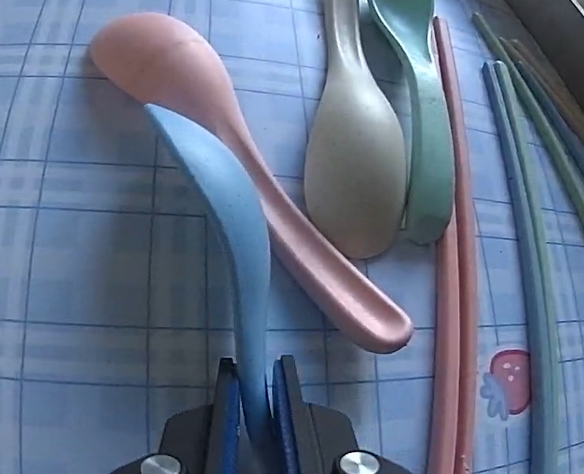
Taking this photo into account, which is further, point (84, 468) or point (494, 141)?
point (494, 141)

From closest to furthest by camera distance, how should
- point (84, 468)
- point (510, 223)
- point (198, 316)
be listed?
point (84, 468) → point (198, 316) → point (510, 223)

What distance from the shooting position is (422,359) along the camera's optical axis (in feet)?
0.491

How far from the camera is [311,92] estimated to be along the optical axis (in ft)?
0.581

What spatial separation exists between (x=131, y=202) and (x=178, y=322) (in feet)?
0.129

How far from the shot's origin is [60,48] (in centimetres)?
15.2

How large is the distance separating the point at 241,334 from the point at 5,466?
74 mm

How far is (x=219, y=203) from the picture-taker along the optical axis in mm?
106

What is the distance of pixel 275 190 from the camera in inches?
5.81

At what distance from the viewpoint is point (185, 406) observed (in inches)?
4.83

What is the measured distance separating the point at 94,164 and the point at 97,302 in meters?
0.044

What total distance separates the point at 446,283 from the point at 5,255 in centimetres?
13.9

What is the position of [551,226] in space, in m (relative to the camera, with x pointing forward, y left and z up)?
(0.193, -0.115, 0.005)

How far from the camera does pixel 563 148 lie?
21.9 centimetres

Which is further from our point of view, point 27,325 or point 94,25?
point 94,25

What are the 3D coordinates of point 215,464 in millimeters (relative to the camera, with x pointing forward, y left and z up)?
(73, 12, -38)

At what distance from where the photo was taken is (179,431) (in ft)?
0.283

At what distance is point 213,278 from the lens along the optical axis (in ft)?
0.455

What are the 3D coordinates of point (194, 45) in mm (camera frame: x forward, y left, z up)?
(142, 30, 60)

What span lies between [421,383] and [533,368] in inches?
2.02

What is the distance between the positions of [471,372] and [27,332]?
0.138 meters

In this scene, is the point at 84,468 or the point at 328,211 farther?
the point at 328,211

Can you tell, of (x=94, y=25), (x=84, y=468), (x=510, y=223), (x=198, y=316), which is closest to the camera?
(x=84, y=468)
